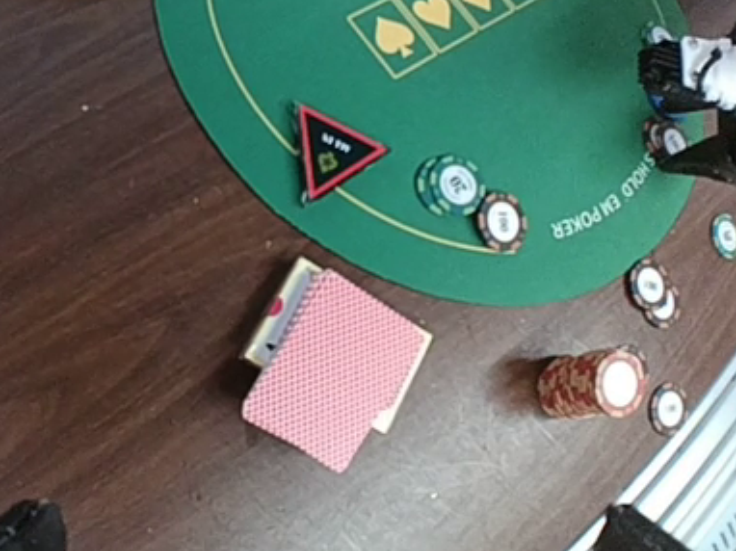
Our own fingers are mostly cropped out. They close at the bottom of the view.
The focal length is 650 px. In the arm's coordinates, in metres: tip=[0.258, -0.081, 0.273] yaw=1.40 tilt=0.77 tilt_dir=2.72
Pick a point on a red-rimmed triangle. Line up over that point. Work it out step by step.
Red-rimmed triangle: at (334, 151)
Where the gripper would land: (212, 454)
Error right in the picture ~ 0.066 m
Error up in the picture ~ 0.182 m
Picture right, in the arm's axes = (cos(yaw), sin(yaw)) = (cos(1.40), sin(1.40)) = (0.170, 0.985)
Picture up, in the arm's axes = (-sin(yaw), cos(yaw)) = (-0.985, 0.170)
Move = error right * picture right + error up * picture up = 0.066 * (0.170, 0.985) + 0.182 * (-0.985, 0.170) = (-0.168, 0.096) m
Goal = tip + move = (0.258, -0.081) + (-0.168, 0.096) = (0.090, 0.015) m
Length of the move = sqrt((-0.168)**2 + 0.096**2) = 0.193 m
Already lined up (within 0.02 m)? 0.193 >= 0.02, so no
